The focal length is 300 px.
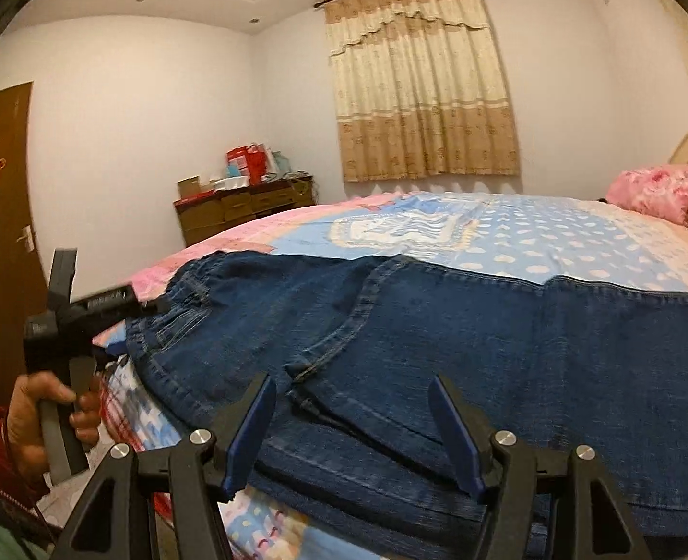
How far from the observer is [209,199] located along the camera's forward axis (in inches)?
71.38

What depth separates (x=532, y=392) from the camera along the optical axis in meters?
0.132

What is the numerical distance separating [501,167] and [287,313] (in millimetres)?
2179

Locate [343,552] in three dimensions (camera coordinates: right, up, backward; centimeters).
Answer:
(-0.1, -12.4, -9.2)

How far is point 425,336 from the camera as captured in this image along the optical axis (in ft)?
0.638

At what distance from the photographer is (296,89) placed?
241.0 cm

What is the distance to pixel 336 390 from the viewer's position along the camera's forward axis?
0.165 metres

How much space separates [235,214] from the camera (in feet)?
6.262

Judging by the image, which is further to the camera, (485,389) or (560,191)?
(560,191)

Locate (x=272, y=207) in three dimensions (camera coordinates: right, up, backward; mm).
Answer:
(-570, 583, -2273)

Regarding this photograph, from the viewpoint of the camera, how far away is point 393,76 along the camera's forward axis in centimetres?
195.0

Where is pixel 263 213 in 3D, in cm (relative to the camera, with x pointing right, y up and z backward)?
(-62.5, 52.0, -219.3)

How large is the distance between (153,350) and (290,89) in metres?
2.959

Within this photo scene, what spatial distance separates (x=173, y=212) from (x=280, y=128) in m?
1.358

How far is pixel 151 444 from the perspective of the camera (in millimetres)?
161

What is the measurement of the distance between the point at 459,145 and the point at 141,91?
2.543 metres

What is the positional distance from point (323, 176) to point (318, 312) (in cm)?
259.4

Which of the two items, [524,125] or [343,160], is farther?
[343,160]

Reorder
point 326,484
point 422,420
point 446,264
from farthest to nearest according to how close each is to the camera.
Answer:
point 446,264 → point 422,420 → point 326,484

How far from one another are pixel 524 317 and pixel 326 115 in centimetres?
269.5

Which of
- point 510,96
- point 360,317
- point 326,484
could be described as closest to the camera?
point 326,484

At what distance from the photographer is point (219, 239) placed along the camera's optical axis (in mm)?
627
